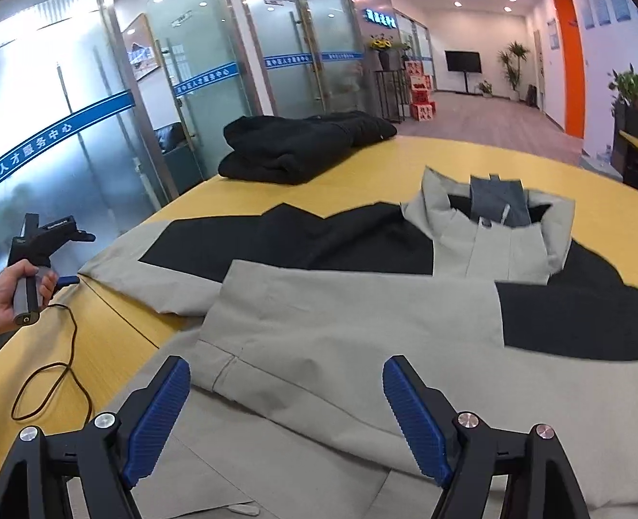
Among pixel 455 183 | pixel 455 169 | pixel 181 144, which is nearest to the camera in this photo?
pixel 455 183

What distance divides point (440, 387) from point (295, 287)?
164 millimetres

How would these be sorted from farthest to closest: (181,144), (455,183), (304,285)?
(181,144) → (455,183) → (304,285)

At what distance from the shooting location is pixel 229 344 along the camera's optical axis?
0.25m

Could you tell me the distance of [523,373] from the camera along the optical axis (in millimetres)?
176

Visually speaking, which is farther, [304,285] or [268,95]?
[268,95]

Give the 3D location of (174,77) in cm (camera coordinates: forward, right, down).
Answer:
(211.7, -124.6, -169.4)

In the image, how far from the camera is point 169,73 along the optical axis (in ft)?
6.90

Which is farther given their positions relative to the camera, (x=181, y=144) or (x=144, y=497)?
(x=181, y=144)

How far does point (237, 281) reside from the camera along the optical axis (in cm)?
30.6

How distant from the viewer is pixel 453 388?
181 millimetres

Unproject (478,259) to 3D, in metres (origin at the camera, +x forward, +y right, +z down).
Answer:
(0.292, 0.174, -0.003)

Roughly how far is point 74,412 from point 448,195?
1.778 feet

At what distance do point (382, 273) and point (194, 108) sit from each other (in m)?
2.67

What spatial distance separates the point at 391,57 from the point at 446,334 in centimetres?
471.2

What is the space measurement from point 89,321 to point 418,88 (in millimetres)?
4872

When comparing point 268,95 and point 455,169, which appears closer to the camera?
point 455,169

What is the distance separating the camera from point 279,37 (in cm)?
222.9

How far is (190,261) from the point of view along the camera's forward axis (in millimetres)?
401

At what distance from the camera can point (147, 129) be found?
143.0 cm

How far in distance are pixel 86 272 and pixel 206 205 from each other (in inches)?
11.39

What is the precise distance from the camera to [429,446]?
0.07m

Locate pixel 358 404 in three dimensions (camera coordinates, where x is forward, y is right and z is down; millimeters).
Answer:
(185, 28, 97)
